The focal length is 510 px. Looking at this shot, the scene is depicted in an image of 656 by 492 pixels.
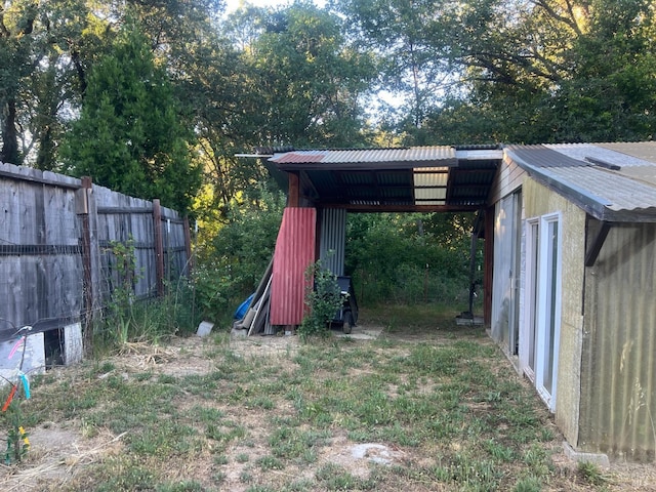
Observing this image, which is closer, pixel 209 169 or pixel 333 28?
pixel 333 28

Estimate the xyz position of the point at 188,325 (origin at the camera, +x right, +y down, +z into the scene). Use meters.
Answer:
(-2.07, 1.18, 7.58)

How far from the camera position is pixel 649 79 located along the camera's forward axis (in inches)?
466

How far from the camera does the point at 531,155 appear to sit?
5898mm

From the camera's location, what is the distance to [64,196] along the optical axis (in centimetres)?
542

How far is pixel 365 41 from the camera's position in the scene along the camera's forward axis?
1669 centimetres

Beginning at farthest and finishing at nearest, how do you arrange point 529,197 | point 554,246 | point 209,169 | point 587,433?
point 209,169 → point 529,197 → point 554,246 → point 587,433

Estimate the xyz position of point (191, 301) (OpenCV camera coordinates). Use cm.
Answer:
(-212, 87, 794)

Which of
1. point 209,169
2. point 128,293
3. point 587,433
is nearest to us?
point 587,433

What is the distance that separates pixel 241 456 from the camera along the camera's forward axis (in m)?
3.27

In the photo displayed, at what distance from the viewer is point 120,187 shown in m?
9.20

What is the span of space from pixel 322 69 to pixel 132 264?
409 inches

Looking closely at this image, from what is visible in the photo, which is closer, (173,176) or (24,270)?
(24,270)

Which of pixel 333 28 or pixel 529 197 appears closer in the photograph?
pixel 529 197

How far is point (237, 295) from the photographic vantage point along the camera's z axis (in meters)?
9.87

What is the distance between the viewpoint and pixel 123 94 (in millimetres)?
9648

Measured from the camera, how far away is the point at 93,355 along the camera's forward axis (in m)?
5.54

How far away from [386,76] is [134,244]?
451 inches

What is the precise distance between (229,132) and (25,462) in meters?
14.2

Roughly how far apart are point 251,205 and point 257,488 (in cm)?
1287

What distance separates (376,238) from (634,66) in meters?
7.33

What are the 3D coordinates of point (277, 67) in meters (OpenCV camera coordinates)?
(-1.50, -5.30, 15.16)

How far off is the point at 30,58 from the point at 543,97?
1293cm
